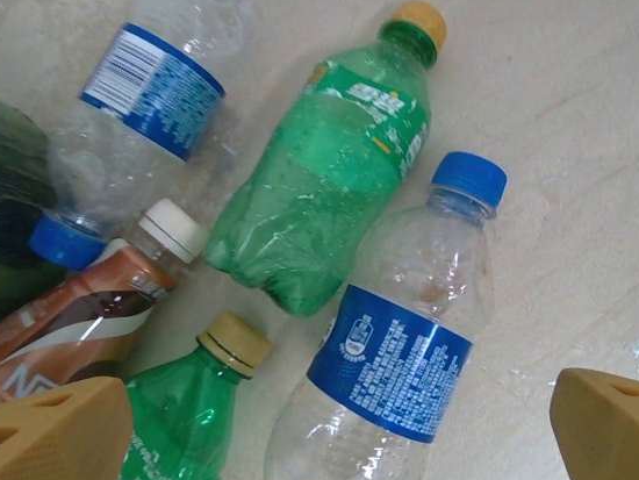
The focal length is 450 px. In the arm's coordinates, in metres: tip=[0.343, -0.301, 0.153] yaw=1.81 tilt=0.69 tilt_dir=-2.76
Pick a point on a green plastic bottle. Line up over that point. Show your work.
Green plastic bottle: pixel (325, 172)
Going straight down, the gripper lands at: (358, 367)
Gap right in the image ≈ -0.012 m
Gap up in the image ≈ 0.075 m
Image right, in the arm's axes = (cos(yaw), sin(yaw)) = (cos(1.81), sin(1.81)) = (-0.237, 0.972)
Image up, in the arm's axes = (-sin(yaw), cos(yaw)) = (-0.972, -0.237)
Move = gap right × image right + gap up × image up = -0.012 × (-0.237, 0.972) + 0.075 × (-0.972, -0.237) = (-0.070, -0.029) m
Target = tip + move = (0.343, -0.301) + (-0.070, -0.029) = (0.273, -0.330) m
Length of the move = √((-0.070)² + (-0.029)²) = 0.076 m
Lined up before moving (within 0.02 m)? 0.076 ≥ 0.02, so no
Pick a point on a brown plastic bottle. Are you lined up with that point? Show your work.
Brown plastic bottle: pixel (64, 323)
Going straight down, the gripper lands at: (358, 367)
Gap right in the image ≈ -0.126 m
Gap up in the image ≈ 0.015 m
Image right, in the arm's axes = (cos(yaw), sin(yaw)) = (cos(1.81), sin(1.81)) = (-0.237, 0.972)
Image up, in the arm's axes = (-sin(yaw), cos(yaw)) = (-0.972, -0.237)
Move = gap right × image right + gap up × image up = -0.126 × (-0.237, 0.972) + 0.015 × (-0.972, -0.237) = (0.015, -0.126) m
Target = tip + move = (0.343, -0.301) + (0.015, -0.126) = (0.358, -0.427) m
Length of the move = √(0.015² + (-0.126)²) = 0.127 m
Lined up (within 0.02 m)? 0.127 ≥ 0.02, so no
